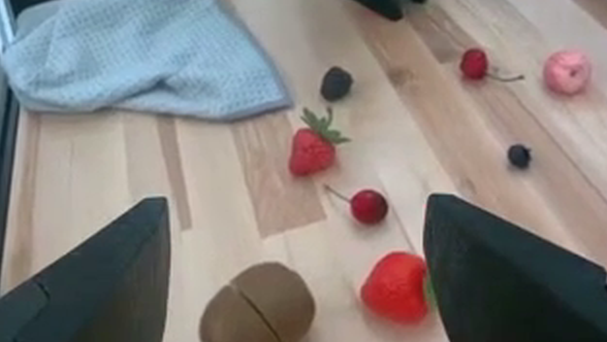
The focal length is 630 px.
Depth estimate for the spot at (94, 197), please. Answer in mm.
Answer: Around 473 millimeters.
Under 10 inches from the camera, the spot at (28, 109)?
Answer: No.
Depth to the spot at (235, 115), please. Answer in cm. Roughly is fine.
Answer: Around 50 centimeters.
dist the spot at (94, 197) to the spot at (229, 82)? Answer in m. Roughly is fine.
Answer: Around 0.14 meters.
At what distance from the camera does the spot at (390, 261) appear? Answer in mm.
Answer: Around 364 millimeters.
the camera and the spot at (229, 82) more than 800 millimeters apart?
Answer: No.
